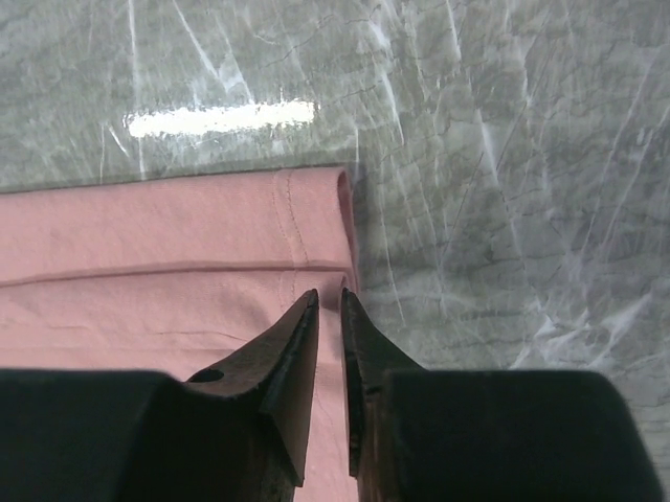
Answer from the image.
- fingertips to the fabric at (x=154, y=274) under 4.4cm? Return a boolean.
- false
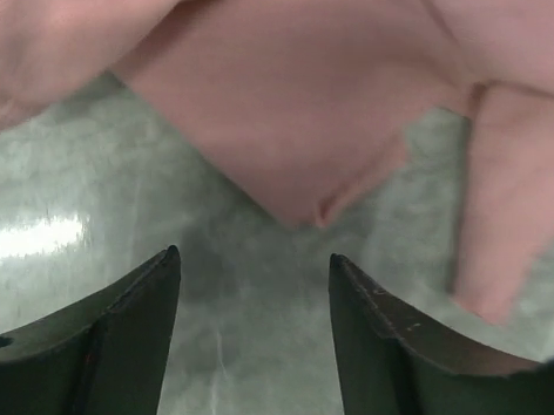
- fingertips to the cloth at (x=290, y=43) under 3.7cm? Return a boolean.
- false
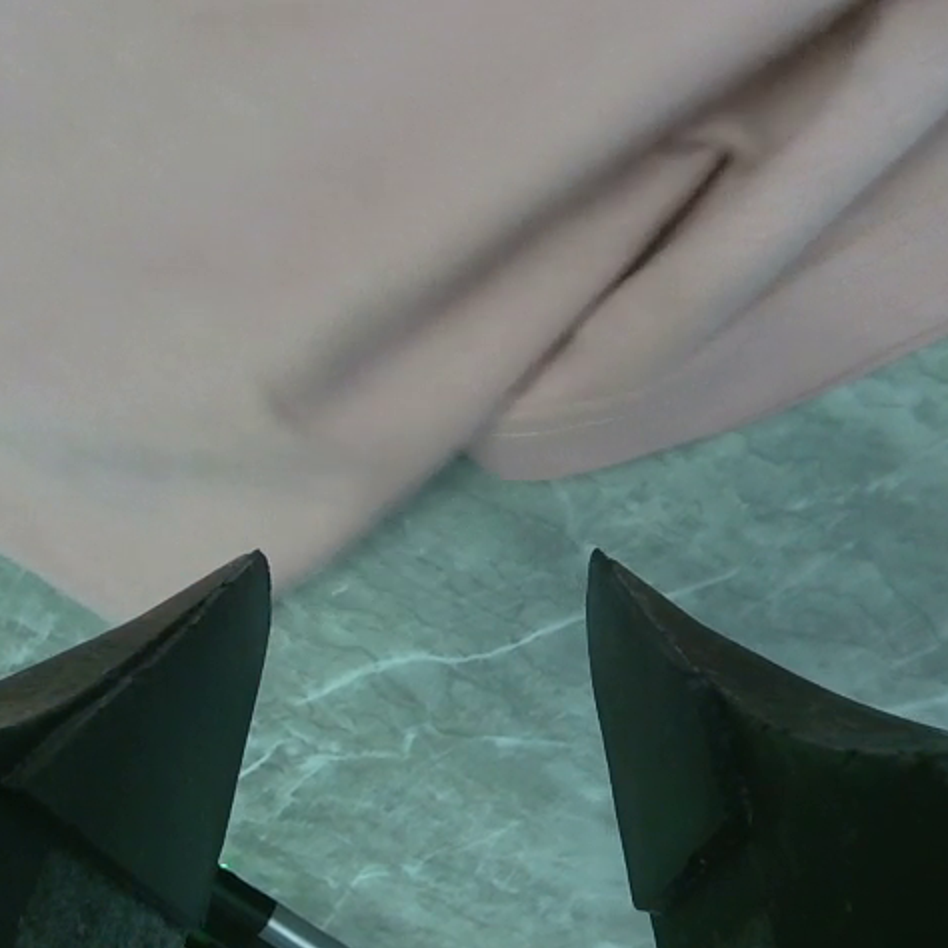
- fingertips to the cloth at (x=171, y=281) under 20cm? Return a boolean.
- true
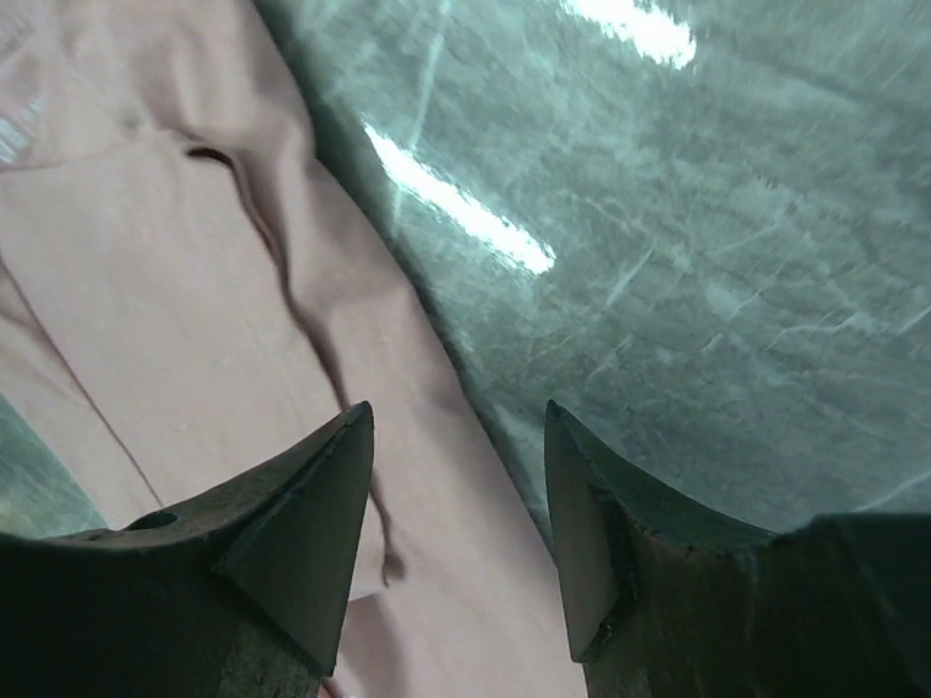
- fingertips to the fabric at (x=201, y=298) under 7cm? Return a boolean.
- false
